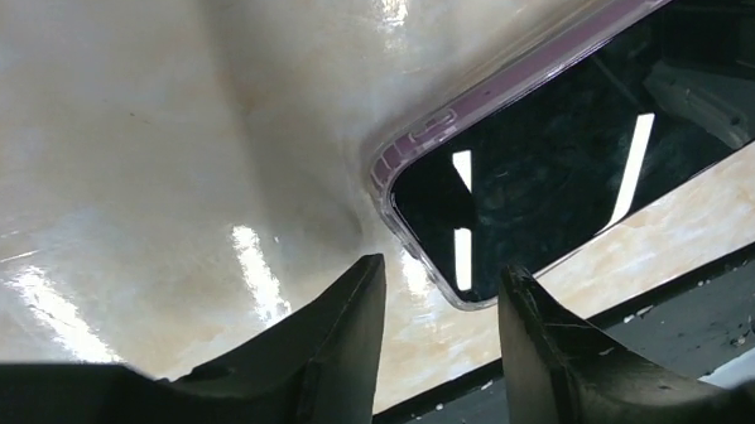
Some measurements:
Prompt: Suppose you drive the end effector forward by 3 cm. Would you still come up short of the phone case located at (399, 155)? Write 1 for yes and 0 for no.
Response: 0

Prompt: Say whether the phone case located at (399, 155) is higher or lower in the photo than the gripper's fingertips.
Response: higher

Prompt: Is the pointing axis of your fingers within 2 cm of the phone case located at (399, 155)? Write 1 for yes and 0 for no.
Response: 0

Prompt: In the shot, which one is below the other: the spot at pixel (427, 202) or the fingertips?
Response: the fingertips

